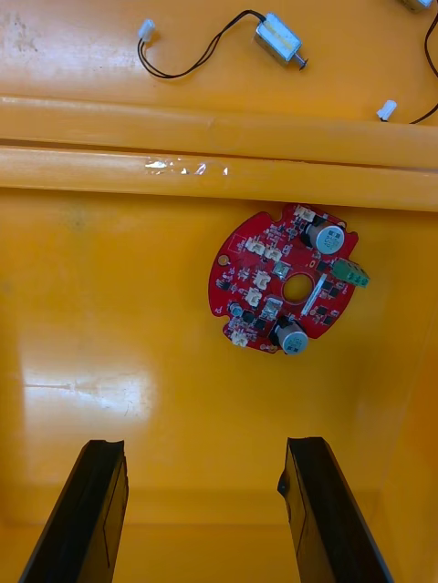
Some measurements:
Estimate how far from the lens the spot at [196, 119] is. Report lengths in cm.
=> The depth is 12.7 centimeters.
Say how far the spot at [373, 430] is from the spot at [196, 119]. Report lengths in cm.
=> Around 24.6 centimeters.
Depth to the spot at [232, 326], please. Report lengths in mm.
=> Somewhere near 213 millimeters.
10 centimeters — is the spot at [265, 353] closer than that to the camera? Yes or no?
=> no
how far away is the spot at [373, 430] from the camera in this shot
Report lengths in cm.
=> Its depth is about 26.0 centimeters.
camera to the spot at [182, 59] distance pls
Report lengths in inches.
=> Approximately 6.9 inches.
